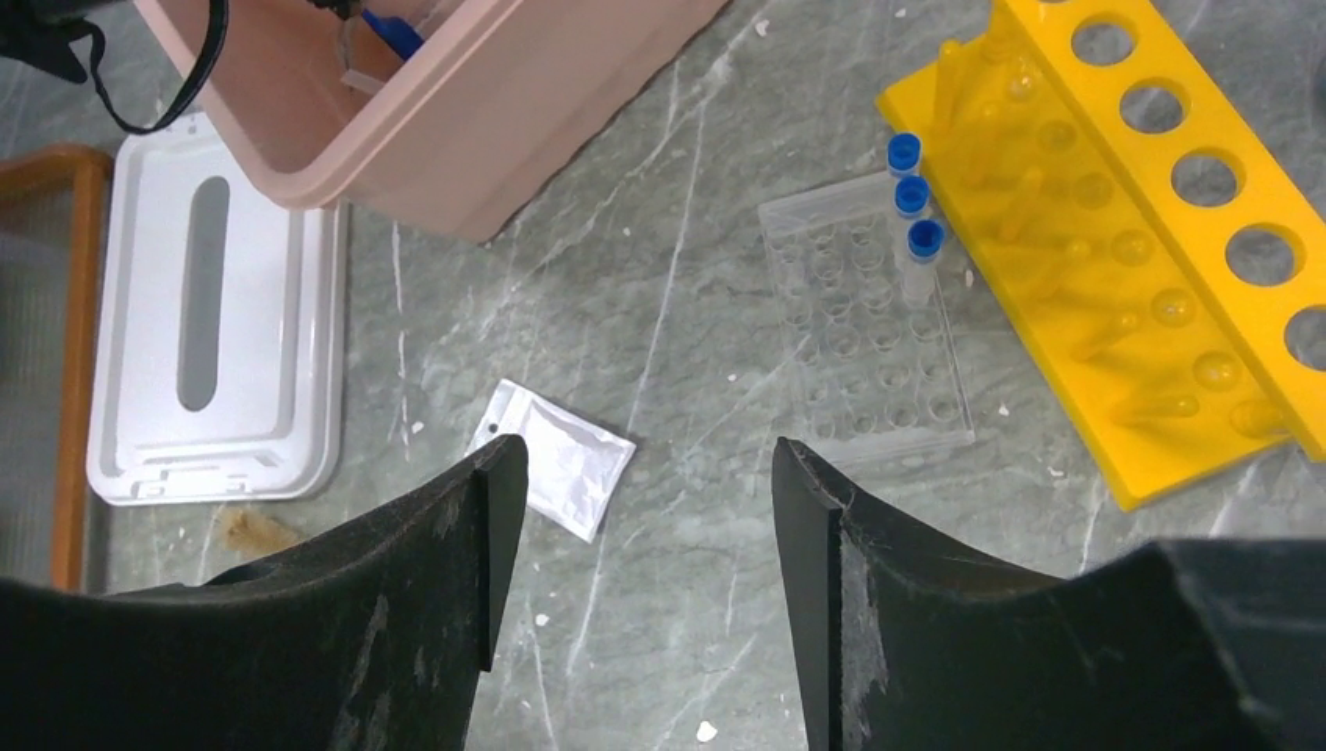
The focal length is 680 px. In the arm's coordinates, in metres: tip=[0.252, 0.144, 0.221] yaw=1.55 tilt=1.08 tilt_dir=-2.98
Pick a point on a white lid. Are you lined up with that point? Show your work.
White lid: at (232, 355)
Going straight down, the gripper lands at: (796, 480)
Gap right in the image ≈ -0.376 m
Gap up in the image ≈ 0.083 m
Image right, in the arm's axes = (cos(yaw), sin(yaw)) = (cos(1.55), sin(1.55)) = (0.021, 1.000)
Image up, in the arm's axes = (-sin(yaw), cos(yaw)) = (-1.000, 0.021)
Move = gap right · image right + gap up · image up = -0.376 · (0.021, 1.000) + 0.083 · (-1.000, 0.021) = (-0.091, -0.374) m
Target = tip + move = (0.252, 0.144) + (-0.091, -0.374) = (0.161, -0.230) m
Length of the move = √((-0.091)² + (-0.374)²) = 0.385 m
Lined up (within 0.02 m)? 0.385 ≥ 0.02, so no
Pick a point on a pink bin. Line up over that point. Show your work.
Pink bin: at (440, 149)
Going straight down, the gripper lands at: (796, 480)
Gap right in the image ≈ -0.147 m
Gap up in the image ≈ 0.152 m
Image right, in the arm's axes = (cos(yaw), sin(yaw)) = (cos(1.55), sin(1.55)) = (0.021, 1.000)
Image up, in the arm's axes = (-sin(yaw), cos(yaw)) = (-1.000, 0.021)
Move = gap right · image right + gap up · image up = -0.147 · (0.021, 1.000) + 0.152 · (-1.000, 0.021) = (-0.155, -0.144) m
Target = tip + move = (0.252, 0.144) + (-0.155, -0.144) = (0.097, 0.000) m
Length of the move = √((-0.155)² + (-0.144)²) = 0.212 m
Lined up before moving (within 0.02 m)? 0.212 ≥ 0.02, so no
